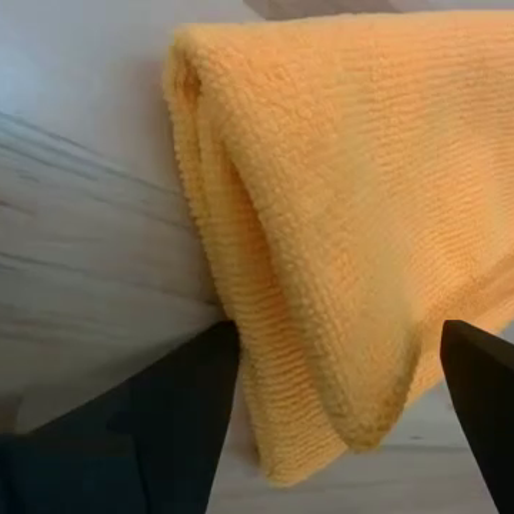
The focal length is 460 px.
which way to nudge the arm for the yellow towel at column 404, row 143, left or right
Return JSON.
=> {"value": "right"}
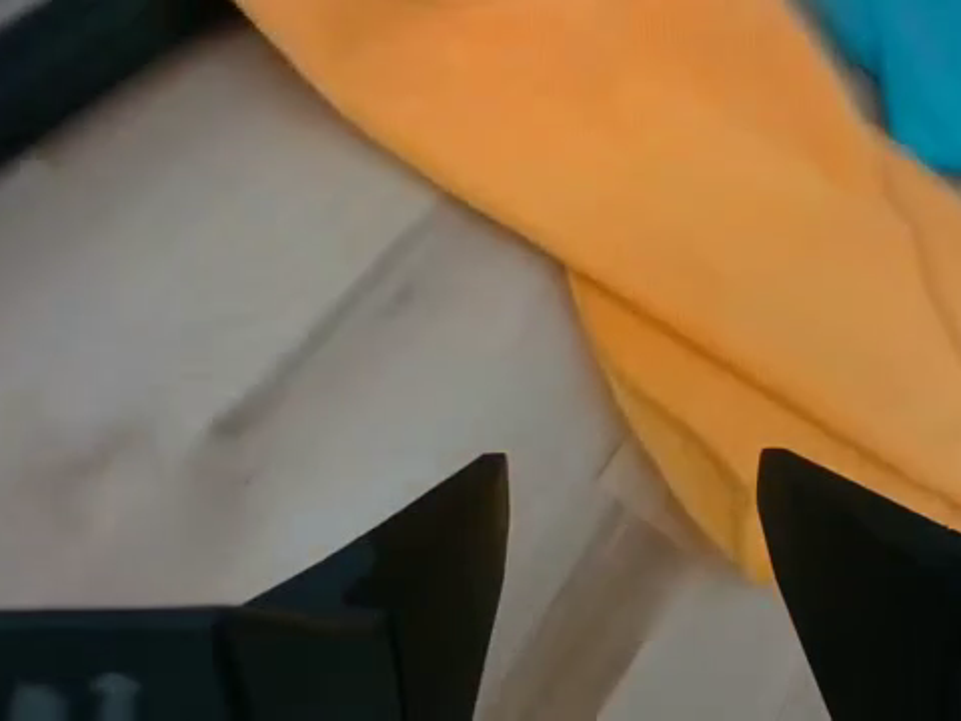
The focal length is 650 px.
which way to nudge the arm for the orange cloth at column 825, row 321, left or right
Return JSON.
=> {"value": "right"}
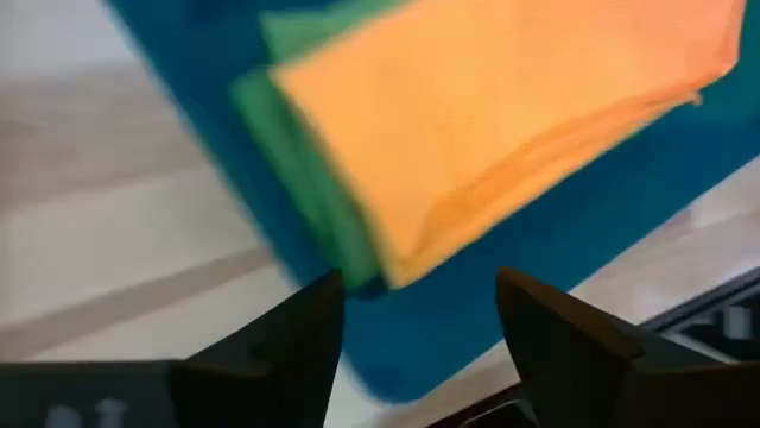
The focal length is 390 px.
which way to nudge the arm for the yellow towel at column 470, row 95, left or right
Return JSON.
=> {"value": "right"}
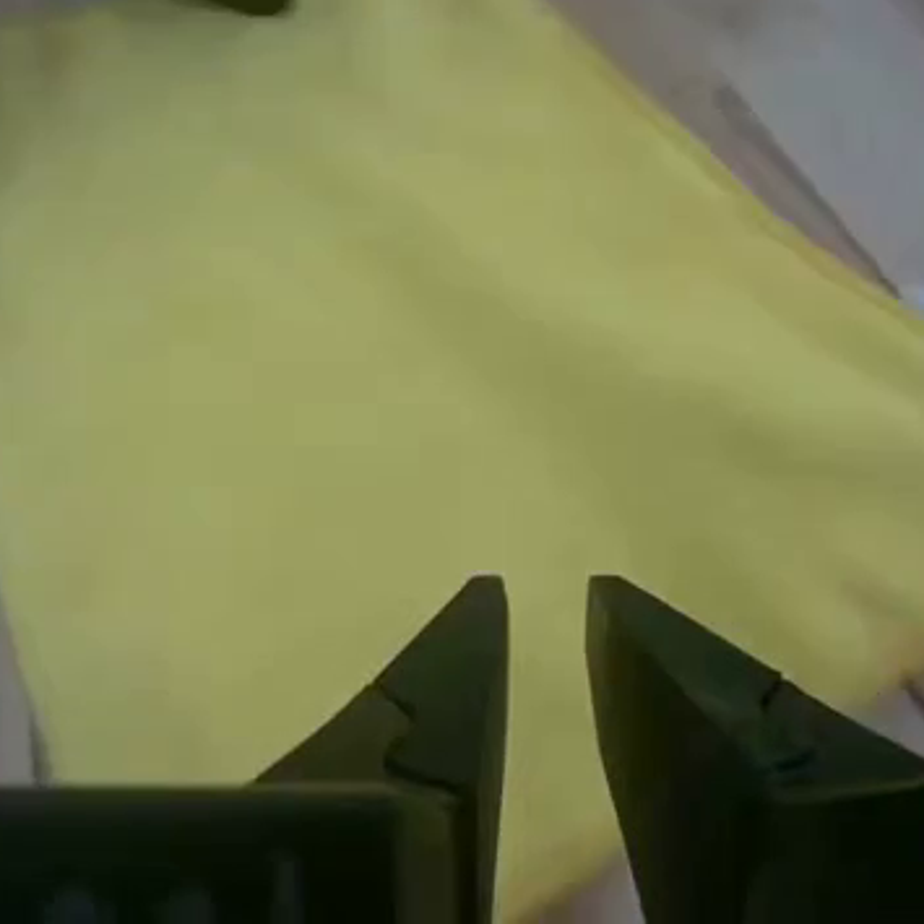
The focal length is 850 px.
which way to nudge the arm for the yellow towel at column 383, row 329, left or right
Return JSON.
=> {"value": "left"}
